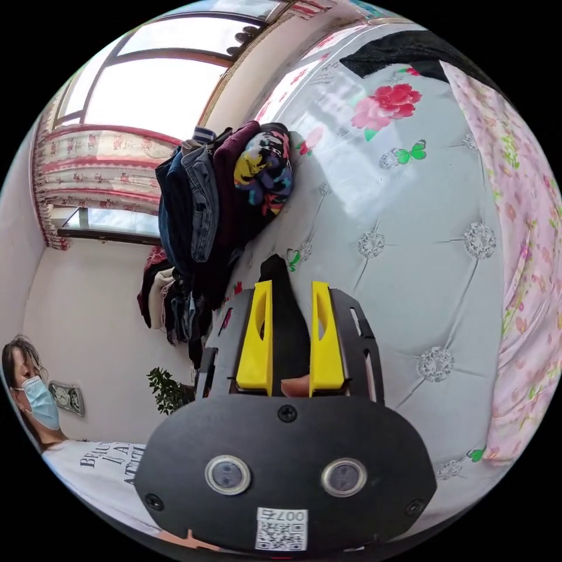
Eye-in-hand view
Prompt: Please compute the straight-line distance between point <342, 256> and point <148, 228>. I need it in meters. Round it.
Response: Around 1.99 m, point to point.

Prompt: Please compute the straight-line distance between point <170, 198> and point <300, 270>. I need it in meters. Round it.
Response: Around 0.33 m, point to point.

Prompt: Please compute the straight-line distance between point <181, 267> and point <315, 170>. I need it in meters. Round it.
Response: Around 0.47 m, point to point.

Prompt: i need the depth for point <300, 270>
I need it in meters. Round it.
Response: 0.28 m from the camera.

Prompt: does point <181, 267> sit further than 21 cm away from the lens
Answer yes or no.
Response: yes

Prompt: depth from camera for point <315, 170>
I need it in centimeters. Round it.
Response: 27 cm from the camera.

